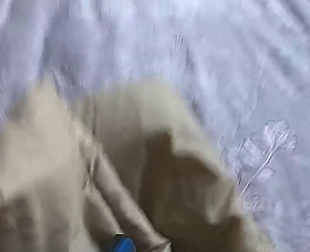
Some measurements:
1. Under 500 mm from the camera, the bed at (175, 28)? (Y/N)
Y
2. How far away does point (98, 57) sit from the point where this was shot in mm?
The camera is separated from point (98, 57) by 305 mm.
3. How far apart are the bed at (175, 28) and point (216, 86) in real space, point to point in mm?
Measured in 3D, the distance from the bed at (175, 28) to point (216, 86) is 95 mm.
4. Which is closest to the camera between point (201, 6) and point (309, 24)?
Measured from the camera, the closer of point (201, 6) and point (309, 24) is point (201, 6).
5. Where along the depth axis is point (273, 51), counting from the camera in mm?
Judging by eye, point (273, 51) is 392 mm from the camera.
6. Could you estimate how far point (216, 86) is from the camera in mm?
The range from the camera to point (216, 86) is 337 mm.
